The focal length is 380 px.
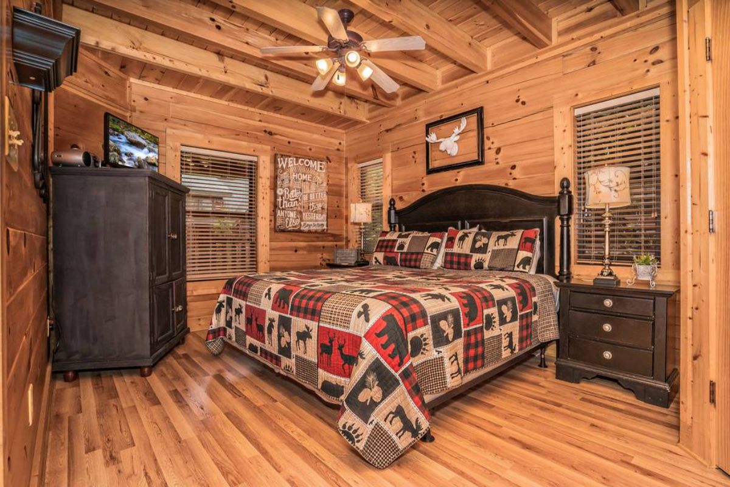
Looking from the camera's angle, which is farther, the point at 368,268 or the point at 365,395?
the point at 368,268

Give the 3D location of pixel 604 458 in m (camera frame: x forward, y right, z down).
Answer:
(1.74, 1.10, 0.98)

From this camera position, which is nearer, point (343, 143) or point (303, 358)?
point (303, 358)

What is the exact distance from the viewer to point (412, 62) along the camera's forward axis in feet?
13.3

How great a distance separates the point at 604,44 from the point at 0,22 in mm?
3650

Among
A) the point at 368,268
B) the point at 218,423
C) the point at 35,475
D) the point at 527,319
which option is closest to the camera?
the point at 35,475

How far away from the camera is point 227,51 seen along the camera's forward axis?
344 centimetres

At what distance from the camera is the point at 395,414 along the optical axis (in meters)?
1.64

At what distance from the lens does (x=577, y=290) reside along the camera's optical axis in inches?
105

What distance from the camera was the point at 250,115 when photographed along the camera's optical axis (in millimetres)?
4715

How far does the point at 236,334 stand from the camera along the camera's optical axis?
8.96 ft

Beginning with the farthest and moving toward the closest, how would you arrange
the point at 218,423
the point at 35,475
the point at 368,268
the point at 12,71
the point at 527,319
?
the point at 368,268, the point at 527,319, the point at 218,423, the point at 35,475, the point at 12,71

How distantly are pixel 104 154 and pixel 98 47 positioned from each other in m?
0.88

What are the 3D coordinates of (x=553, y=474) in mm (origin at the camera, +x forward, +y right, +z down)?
(1616, 802, 980)

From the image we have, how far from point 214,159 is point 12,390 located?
367 cm

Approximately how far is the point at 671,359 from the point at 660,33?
91.1 inches

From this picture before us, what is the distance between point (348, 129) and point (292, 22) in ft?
8.55

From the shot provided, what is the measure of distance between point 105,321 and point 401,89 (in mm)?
3914

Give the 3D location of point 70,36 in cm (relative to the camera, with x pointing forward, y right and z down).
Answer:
(124, -96, -67)

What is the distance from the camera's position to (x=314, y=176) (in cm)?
523

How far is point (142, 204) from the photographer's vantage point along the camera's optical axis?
2811 mm

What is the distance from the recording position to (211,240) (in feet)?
14.4

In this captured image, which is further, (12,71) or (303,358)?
(303,358)
